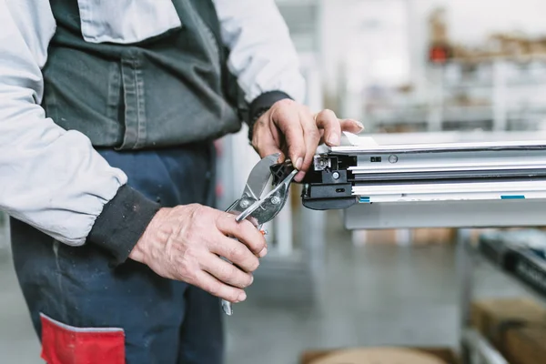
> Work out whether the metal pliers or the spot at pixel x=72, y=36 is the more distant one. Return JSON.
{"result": "spot at pixel x=72, y=36"}
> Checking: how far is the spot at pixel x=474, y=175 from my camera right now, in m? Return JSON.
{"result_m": 0.937}
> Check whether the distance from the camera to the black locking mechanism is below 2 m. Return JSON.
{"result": true}
